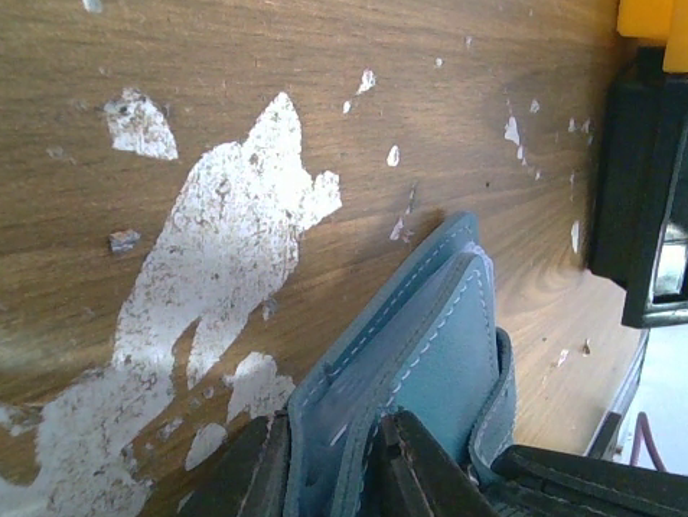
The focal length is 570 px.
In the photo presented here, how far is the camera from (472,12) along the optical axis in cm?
12.8

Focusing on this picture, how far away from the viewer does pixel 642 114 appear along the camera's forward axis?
0.243m

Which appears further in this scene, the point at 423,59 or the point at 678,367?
the point at 678,367

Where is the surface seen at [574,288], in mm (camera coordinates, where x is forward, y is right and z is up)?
(284, 114, -15)

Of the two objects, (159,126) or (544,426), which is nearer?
(159,126)

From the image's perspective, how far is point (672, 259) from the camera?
0.258m

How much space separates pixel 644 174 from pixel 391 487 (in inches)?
8.68

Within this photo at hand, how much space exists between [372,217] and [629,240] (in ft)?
0.660

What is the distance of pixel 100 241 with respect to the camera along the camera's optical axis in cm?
6.3

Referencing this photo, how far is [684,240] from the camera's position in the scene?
0.254 metres

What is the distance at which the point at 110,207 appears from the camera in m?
0.063

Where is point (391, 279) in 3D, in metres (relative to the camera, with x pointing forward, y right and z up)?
(0.118, 0.010, -0.004)

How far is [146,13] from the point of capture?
0.202 ft

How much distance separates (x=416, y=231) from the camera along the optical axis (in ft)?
0.419

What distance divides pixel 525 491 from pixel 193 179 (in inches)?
3.50

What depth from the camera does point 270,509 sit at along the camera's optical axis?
0.258 ft

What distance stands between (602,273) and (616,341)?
0.686 feet

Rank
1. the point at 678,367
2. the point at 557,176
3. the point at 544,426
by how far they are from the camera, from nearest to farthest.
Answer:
the point at 557,176 < the point at 544,426 < the point at 678,367

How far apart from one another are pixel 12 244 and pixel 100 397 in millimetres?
22

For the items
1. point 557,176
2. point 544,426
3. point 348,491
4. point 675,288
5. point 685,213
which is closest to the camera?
point 348,491

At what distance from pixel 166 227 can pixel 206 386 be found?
0.084ft

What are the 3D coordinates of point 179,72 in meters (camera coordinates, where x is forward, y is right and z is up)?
(0.067, -0.020, 0.022)

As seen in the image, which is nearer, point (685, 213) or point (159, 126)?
point (159, 126)
